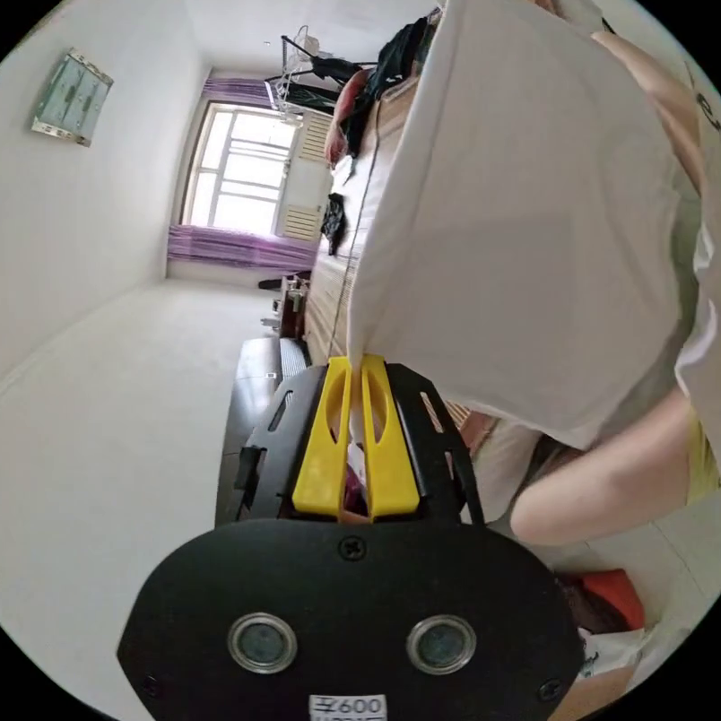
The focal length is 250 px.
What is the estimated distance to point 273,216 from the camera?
156.40 inches

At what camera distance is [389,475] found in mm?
70

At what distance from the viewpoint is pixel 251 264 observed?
13.539ft

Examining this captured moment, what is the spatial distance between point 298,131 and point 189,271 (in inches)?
124.21

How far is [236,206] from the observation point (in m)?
3.725

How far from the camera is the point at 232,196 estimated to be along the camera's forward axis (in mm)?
3619

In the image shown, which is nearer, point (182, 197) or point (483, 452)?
point (483, 452)

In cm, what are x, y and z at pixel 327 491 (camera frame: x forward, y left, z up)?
(6.6, 0.9, -3.7)

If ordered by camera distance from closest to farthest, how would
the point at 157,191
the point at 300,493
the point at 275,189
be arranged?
the point at 300,493 → the point at 157,191 → the point at 275,189

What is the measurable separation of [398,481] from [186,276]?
5231 mm

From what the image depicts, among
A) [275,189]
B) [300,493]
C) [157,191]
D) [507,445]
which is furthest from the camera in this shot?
[275,189]

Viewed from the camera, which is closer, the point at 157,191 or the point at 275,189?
the point at 157,191

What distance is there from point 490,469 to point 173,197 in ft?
17.363

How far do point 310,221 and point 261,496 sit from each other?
4.852 meters

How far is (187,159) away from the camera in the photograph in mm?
2909

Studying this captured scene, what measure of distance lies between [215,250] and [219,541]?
4.916m

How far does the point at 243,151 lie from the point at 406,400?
17.200 feet

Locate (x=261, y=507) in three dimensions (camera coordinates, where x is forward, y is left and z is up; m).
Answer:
(0.059, 0.026, -0.040)

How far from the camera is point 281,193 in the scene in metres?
3.772

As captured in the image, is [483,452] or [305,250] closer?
[483,452]

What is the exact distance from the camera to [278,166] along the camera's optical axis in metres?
3.566

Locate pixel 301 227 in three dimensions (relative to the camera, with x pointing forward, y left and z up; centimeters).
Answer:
(414.3, 104.1, 238.6)

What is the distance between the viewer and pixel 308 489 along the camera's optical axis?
2.60 inches
